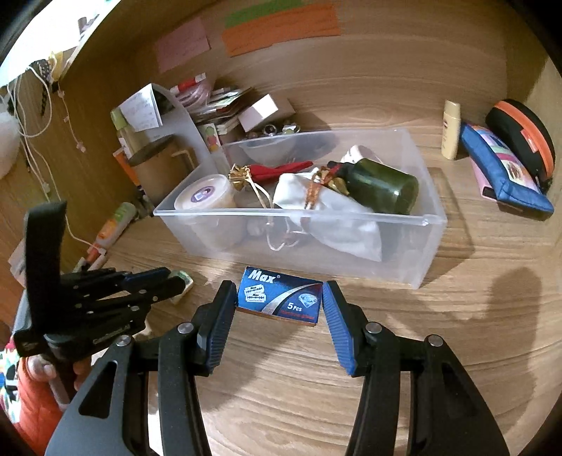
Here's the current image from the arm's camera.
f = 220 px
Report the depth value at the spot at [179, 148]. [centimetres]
34.1 cm
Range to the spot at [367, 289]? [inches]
6.5 in
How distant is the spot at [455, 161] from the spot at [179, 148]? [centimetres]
48.4 cm
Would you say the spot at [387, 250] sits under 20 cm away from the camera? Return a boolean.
true
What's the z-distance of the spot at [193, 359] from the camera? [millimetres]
65 mm
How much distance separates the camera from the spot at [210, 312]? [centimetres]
8.9 cm
